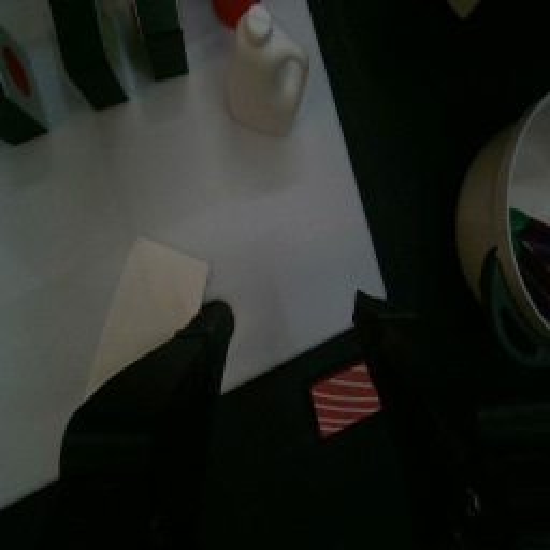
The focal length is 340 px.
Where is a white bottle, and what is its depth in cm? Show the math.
Position in the image: (267, 69)
Endpoints: (258, 130), (277, 24)
Apparent size = √((277 - 258)² + (130 - 24)²) = 108 px
True size ≈ 5.4 cm
Distance from the camera = focal length · true size / apparent size = 340 · 5.4 / 108 = 17.0 cm
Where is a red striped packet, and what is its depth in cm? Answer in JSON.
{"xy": [346, 396], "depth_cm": 20.5}
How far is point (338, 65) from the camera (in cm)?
22.7
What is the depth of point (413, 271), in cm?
22.4
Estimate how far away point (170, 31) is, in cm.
17.1
